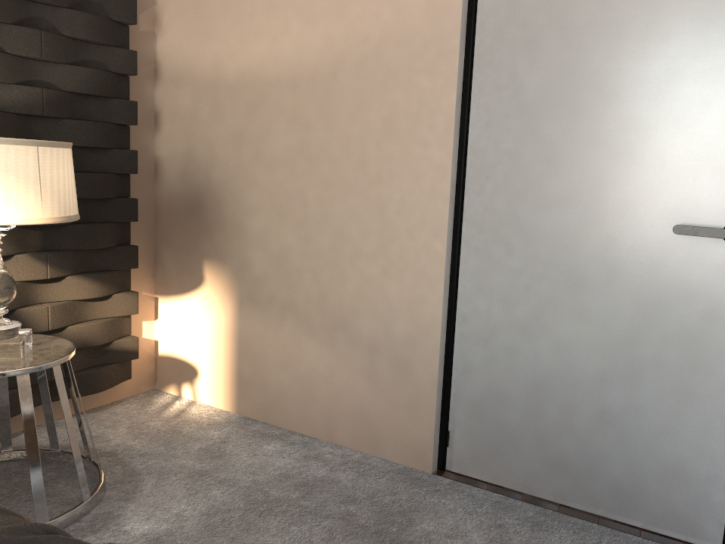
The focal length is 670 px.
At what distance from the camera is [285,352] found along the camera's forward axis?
2.74 m

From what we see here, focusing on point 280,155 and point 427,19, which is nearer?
point 427,19

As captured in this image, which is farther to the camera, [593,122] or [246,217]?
[246,217]

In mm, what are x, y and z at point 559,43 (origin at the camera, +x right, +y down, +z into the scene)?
(617, -717, 2039)

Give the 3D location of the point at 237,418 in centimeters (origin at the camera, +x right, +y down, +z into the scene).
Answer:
(-53, 62, 289)

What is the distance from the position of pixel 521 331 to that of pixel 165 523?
1.26 metres

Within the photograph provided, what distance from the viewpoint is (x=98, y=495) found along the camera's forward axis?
217 cm

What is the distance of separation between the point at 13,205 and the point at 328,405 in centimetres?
132

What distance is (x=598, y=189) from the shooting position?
6.62 ft

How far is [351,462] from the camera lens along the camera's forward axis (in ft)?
8.16

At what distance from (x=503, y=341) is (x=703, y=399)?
651 mm

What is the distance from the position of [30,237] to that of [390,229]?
133cm

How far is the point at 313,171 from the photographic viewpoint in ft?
8.43

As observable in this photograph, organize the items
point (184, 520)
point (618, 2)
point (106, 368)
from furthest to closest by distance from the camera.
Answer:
point (106, 368) > point (184, 520) > point (618, 2)

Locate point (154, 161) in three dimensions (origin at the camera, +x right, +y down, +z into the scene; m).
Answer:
(-0.92, -0.49, 3.06)

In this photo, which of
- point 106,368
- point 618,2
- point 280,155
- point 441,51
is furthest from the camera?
point 106,368

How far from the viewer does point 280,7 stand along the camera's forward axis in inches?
101

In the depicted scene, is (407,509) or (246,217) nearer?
(407,509)

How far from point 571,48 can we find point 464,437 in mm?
1372

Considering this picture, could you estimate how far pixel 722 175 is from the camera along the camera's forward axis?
1.81 meters

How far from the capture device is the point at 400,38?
2298mm

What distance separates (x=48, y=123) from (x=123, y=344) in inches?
37.1

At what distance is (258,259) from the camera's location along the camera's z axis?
9.10 ft
